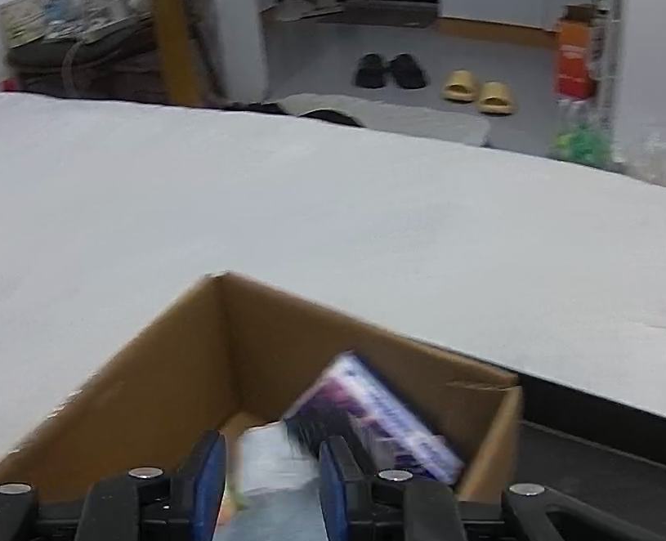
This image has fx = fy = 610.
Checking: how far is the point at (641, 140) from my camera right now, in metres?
1.345 m.
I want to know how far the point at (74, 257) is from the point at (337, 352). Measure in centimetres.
approx 33.7 cm
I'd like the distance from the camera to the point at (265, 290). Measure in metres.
Around 0.281 m.
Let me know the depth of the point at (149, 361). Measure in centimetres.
About 26.5 cm.
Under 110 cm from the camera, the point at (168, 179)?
yes
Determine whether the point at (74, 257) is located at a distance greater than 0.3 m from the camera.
yes
